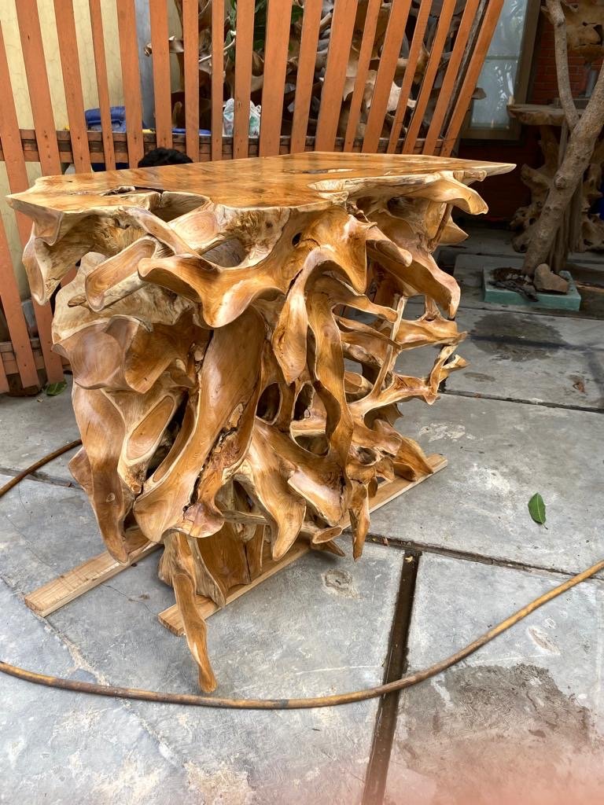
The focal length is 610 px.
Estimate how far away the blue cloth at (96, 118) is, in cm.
282.4
